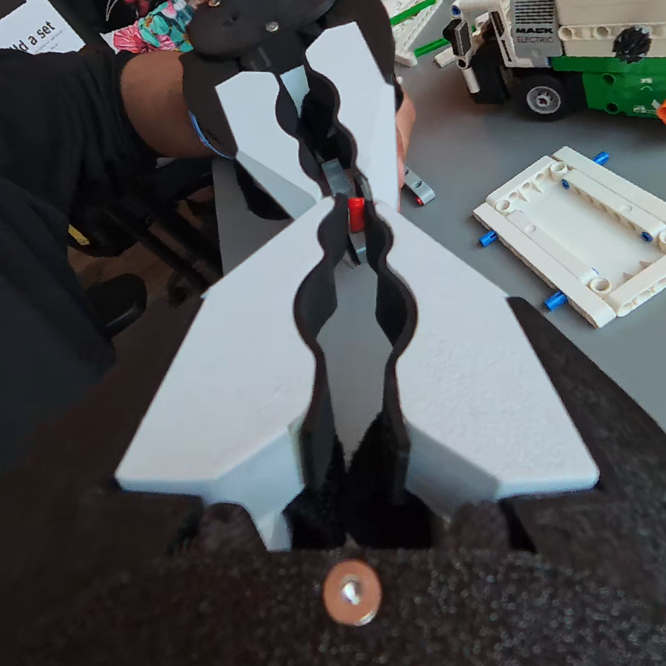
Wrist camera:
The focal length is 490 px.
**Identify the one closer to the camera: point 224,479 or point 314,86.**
I'd say point 224,479.

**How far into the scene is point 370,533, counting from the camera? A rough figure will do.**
Roughly 182 millimetres.

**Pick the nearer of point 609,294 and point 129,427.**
Point 129,427 is nearer.

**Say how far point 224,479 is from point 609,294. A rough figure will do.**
Roughly 165 millimetres.

